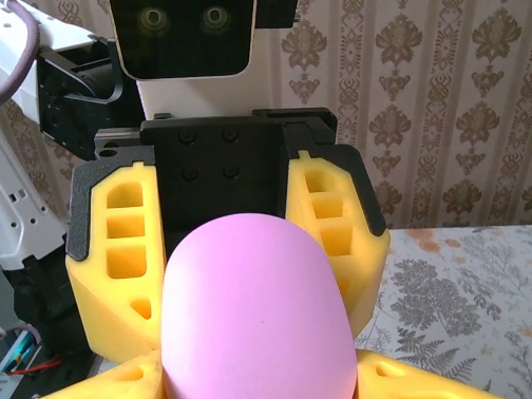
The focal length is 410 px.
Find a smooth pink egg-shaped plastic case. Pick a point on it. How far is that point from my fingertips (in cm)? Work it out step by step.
Where the fingertips would meet: at (259, 374), depth: about 9.3 cm
Smooth pink egg-shaped plastic case: at (259, 359), depth: about 7.8 cm
Ahead = object depth - fingertip depth = 7.8 - 9.3 = -1.5 cm
Right of the fingertips: about 0.0 cm
Down from the fingertips: about -0.9 cm
Straight-line distance = sqrt(ahead^2 + right^2 + down^2) = sqrt((-1.5)^2 + 0.0^2 + (-0.9)^2) = 1.7 cm
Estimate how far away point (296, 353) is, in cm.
7.9
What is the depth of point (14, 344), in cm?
53.2
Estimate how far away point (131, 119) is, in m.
0.242
